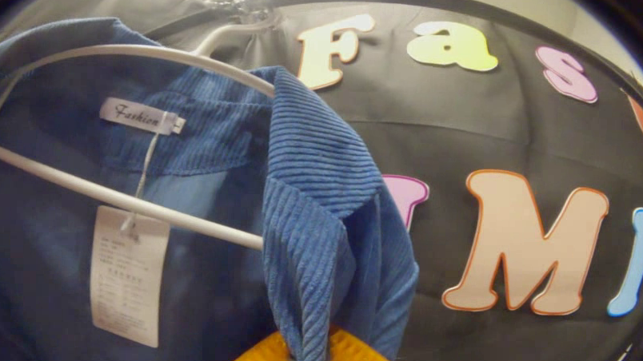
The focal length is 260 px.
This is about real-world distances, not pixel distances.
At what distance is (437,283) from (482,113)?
0.410m

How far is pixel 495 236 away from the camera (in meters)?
0.376

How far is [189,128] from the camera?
4.74 inches

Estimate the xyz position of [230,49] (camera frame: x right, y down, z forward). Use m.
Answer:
(-0.327, -0.584, 0.815)

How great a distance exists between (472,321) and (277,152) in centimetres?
49.3

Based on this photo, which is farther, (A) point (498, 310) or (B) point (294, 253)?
(A) point (498, 310)

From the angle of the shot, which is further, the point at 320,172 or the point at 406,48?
the point at 406,48

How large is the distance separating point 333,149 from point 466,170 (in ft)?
1.369

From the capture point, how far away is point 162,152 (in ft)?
0.362

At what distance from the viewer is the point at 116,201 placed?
81 millimetres

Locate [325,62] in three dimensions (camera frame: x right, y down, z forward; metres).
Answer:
(0.018, -0.400, 0.684)

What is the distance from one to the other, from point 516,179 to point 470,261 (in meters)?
0.193

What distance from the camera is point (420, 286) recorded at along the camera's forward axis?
41.6 centimetres

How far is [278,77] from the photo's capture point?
0.436 ft

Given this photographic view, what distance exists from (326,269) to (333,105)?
1.925 feet

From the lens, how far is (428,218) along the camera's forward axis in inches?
17.63

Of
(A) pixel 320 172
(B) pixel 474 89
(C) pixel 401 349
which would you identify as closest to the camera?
(A) pixel 320 172

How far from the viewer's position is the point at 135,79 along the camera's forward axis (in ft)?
0.335

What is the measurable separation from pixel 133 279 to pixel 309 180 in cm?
9.8

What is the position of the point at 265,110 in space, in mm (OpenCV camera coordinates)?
(-32, -48, 144)

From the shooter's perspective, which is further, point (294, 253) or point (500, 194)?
point (500, 194)

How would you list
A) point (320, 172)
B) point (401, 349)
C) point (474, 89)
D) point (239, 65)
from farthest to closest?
point (239, 65) → point (474, 89) → point (401, 349) → point (320, 172)

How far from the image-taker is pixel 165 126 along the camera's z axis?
0.369 ft
